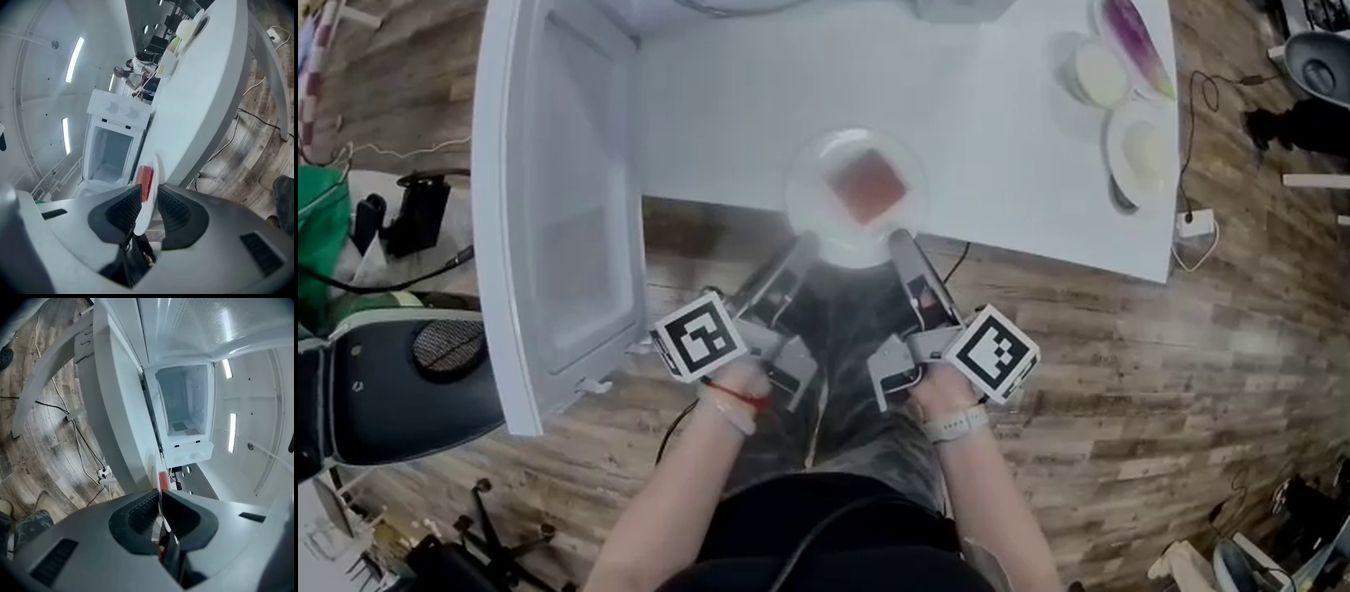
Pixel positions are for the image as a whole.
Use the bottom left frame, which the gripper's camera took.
Query: The food seen at 163,481: less than 9 cm from camera? Yes or no?
Result: No
Query: How long would a straight line from the surface at 117,489 to the surface at 187,432 be? Reply in plain English.
Result: Straight-line distance, the surface at 117,489 to the surface at 187,432: 112.5 cm.
Query: Which is farther away in this picture, the surface at 190,414 or the surface at 161,505? Answer in a sentence.
Result: Of the pair the surface at 190,414 and the surface at 161,505, the one farther out is the surface at 190,414.
Query: How much farther off is the surface at 117,489 than the surface at 202,382? Answer in a sentence.
Result: The difference in camera distance, the surface at 117,489 minus the surface at 202,382, is 83.3 cm.
Query: Work out how much farther the surface at 231,466 lies from the camera than the surface at 95,446 does. Answer in a sentence.
Result: In this image, the surface at 231,466 is behind the surface at 95,446 by roughly 150.3 cm.
Query: How far from the camera would you say the surface at 187,432 is? Answer in a sentence.
Result: The distance from the camera to the surface at 187,432 is 38.1 cm.
